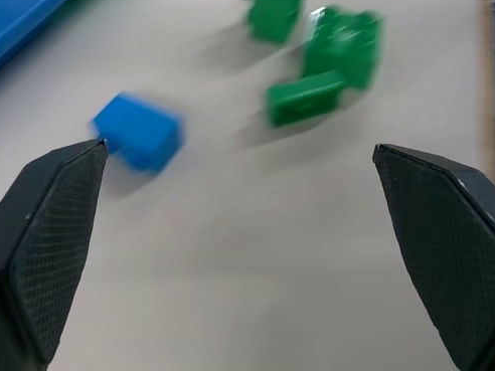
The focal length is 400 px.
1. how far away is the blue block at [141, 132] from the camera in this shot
approx. 16 cm
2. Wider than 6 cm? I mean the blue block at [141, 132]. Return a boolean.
false
